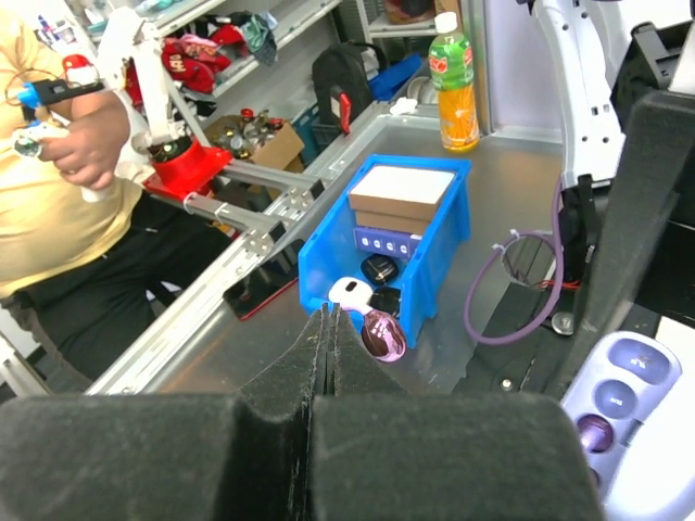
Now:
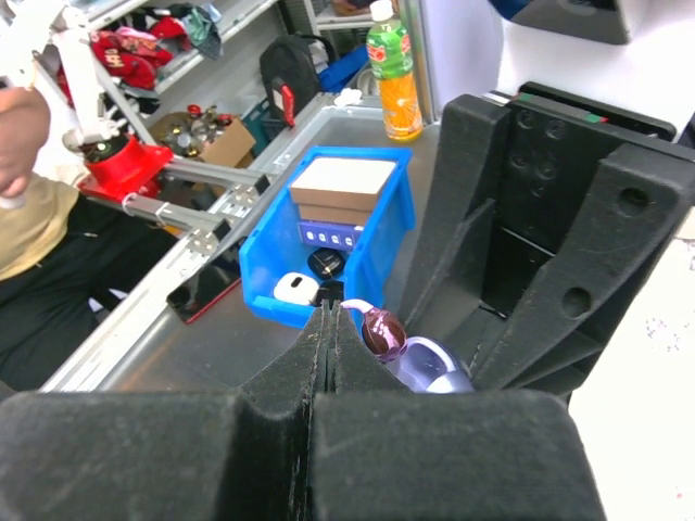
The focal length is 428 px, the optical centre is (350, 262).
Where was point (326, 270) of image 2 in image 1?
[379, 276]
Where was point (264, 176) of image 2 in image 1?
[319, 181]
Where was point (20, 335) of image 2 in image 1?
[85, 321]
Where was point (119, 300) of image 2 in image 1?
[176, 293]
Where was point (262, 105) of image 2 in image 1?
[312, 110]
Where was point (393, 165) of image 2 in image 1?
[452, 176]
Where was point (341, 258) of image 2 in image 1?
[394, 265]
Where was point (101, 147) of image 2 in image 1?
[167, 148]
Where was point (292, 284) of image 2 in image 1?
[347, 288]
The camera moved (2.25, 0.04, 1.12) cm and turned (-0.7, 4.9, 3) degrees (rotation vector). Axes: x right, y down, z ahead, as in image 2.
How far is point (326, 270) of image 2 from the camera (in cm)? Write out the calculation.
Same point in image 1: (379, 276)
Lens distortion: small
Corrected for the turn = (379, 276) rotated by (0.7, -4.9, -3) degrees = (343, 270)
Disparity in x = 343 - 326 = 17 px
Pixels from centre = 343 - 350 = -7 px
Depth = (focal length × move right - pixels from centre × move ahead) / disparity = (428 × 2.25 - (-7) × 1.12) / 17 = (963 - (-7.84)) / 17 = 970.84 / 17 = 57.1 cm
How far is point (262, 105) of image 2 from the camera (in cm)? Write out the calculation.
Same point in image 1: (312, 110)
Lens distortion: small
Corrected for the turn = (312, 110) rotated by (0.7, -4.9, -3) degrees = (266, 105)
Disparity in x = 266 - 262 = 4 px, too small to triangulate
Depth by eye ≈ 229.2 cm
